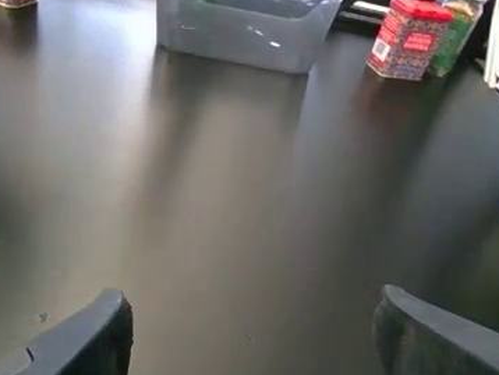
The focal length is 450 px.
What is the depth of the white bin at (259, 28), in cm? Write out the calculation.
Real size ≈ 20.7 cm
Edges: (158, 25), (329, 25)
Apparent size = 329 - 158 = 171 px
Depth = focal length · real size / apparent size = 450 · 20.7 / 171 = 54.5 cm
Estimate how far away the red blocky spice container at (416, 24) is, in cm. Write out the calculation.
Real size ≈ 8.0 cm
Edges: (381, 28), (434, 50)
Apparent size = √((434 - 381)² + (50 - 28)²) = 57 px
Depth = focal length · real size / apparent size = 450 · 8.0 / 57 = 63.2 cm
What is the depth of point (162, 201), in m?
0.356
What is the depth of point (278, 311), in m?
0.295
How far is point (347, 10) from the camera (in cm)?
81.1
